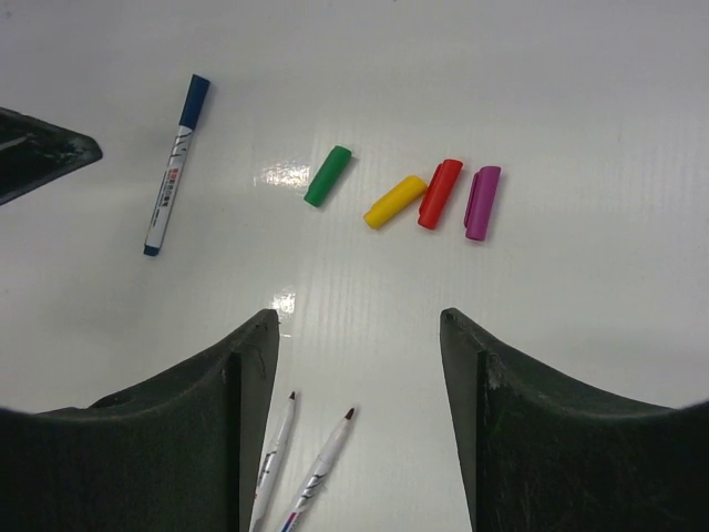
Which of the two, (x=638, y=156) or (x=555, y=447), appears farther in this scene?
(x=638, y=156)

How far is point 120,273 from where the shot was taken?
1.109 ft

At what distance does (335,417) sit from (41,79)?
411mm

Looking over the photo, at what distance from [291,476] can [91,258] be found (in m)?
0.238

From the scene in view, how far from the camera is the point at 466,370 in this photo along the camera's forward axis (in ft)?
0.362

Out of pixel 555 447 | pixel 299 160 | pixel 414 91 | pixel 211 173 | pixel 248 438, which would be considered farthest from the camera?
pixel 211 173

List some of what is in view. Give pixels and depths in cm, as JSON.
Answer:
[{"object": "red cap", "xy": [439, 193], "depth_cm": 25.1}, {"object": "yellow cap", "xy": [393, 202], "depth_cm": 26.1}, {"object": "green cap", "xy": [326, 176], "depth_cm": 27.8}]

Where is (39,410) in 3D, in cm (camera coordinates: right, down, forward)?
(-26.2, 11.3, 34.9)

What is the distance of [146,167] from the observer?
0.341 meters

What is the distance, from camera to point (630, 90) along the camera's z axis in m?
0.230

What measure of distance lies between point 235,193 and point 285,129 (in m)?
0.057

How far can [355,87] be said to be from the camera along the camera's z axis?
28.7 centimetres

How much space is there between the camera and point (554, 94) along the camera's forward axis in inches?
9.59

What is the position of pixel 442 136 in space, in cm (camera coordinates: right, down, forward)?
(4.9, -8.2, 26.3)

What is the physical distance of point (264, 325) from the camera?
0.416 feet

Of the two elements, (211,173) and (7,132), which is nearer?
(7,132)

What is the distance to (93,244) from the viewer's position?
1.154 ft
